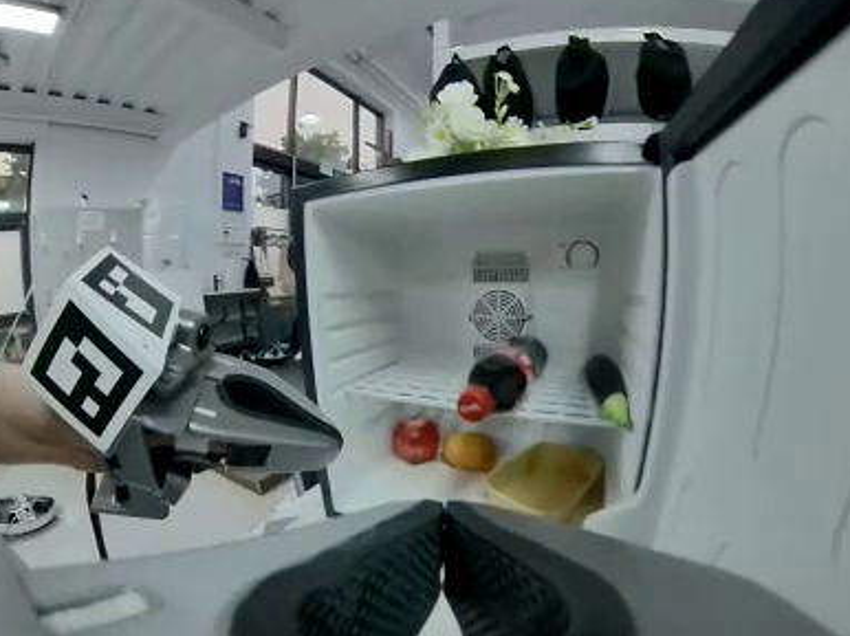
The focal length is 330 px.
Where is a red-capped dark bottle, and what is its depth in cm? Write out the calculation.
Position in the image: (503, 375)
Opposite edges: (479, 363), (523, 395)
Size in the image = √((523 - 479)² + (395 - 363)²) = 54 px
Actual size ≈ 5.6 cm
Distance from the camera = focal length · actual size / size in the image = 330 · 5.6 / 54 = 34.2 cm
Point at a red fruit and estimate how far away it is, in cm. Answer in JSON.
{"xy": [415, 439], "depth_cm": 53.5}
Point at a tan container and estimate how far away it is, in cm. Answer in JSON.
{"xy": [553, 480], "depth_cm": 46.6}
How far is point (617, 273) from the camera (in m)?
0.41
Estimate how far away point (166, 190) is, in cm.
256.5
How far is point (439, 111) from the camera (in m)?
0.33
